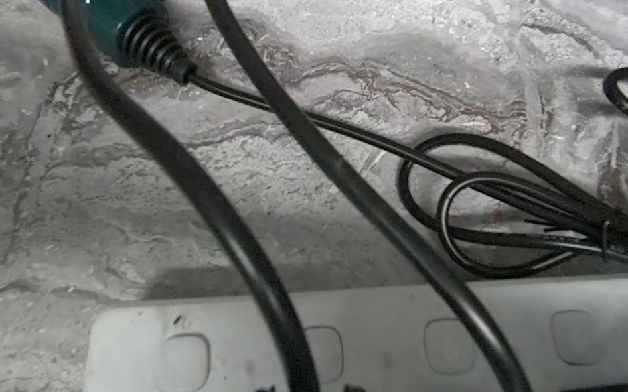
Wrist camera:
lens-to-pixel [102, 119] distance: 0.201 m.
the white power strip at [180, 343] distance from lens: 0.143 m.
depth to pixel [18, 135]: 0.197 m.
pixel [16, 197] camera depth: 0.187 m.
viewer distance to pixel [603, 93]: 0.216 m.
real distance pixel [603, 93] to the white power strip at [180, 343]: 0.218 m.
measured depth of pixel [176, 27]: 0.220 m.
